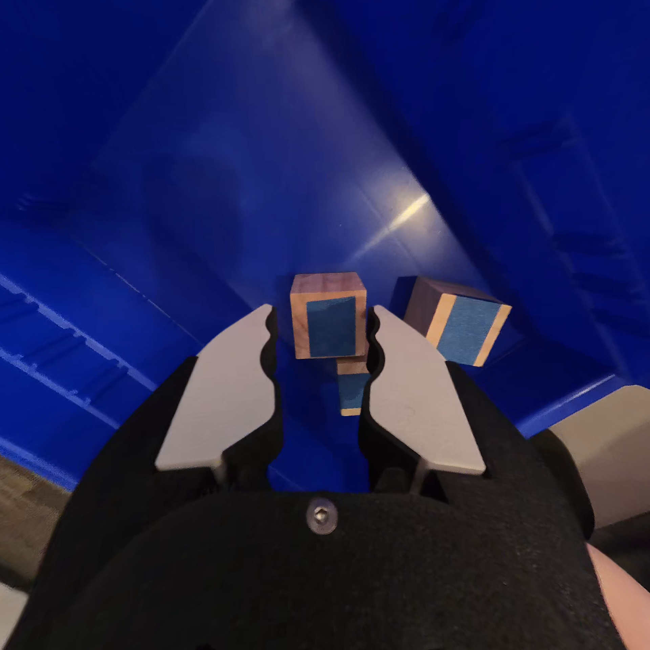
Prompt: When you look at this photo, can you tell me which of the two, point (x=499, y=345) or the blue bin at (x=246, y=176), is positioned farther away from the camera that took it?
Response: Point (x=499, y=345)

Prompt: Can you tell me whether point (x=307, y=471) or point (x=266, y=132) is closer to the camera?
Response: Point (x=266, y=132)

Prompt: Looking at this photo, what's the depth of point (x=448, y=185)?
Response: 15.4 cm

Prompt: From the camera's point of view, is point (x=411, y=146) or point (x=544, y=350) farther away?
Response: Point (x=544, y=350)

